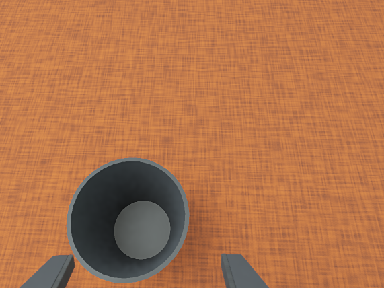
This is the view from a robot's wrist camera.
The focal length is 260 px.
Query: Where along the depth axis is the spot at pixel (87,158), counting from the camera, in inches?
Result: 11.5 in or so.
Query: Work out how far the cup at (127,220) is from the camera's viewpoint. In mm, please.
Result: Depth: 262 mm.
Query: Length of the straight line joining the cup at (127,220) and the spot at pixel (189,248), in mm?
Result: They're about 67 mm apart.
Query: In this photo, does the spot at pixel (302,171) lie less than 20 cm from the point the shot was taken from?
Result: Nope
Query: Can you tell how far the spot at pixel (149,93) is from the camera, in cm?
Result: 33.3 cm from the camera.
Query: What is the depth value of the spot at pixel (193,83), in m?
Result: Maybe 0.342 m.
